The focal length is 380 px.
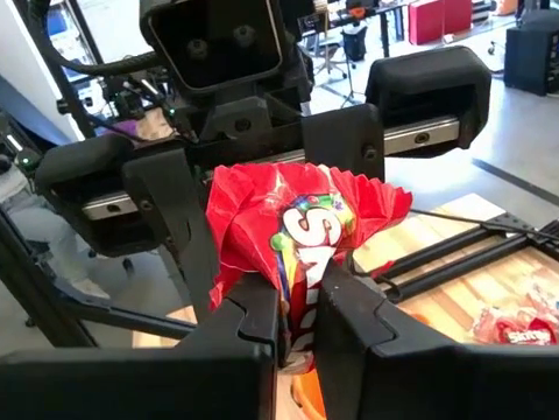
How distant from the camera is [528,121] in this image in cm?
280.8

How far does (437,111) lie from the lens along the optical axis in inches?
6.23

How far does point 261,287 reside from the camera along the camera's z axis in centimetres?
8.1

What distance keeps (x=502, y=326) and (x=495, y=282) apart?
0.358ft

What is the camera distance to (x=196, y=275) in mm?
128

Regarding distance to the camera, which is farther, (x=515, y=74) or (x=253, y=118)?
(x=515, y=74)

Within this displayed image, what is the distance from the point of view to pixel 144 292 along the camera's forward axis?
206.3cm

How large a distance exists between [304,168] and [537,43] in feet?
12.385

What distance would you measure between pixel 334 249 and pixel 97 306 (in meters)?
0.466

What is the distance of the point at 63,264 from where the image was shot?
1.960 meters

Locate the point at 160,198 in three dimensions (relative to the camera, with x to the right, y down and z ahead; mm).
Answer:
(-45, -4, 142)

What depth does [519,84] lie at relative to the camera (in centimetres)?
326.9

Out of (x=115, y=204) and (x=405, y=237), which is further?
(x=405, y=237)

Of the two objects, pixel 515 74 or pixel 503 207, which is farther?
pixel 515 74

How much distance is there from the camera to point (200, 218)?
139 mm

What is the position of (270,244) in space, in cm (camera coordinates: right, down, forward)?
(-0.2, 0.8, 8.5)

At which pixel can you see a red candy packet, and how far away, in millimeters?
(296,228), 88 millimeters

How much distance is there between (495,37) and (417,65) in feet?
16.396
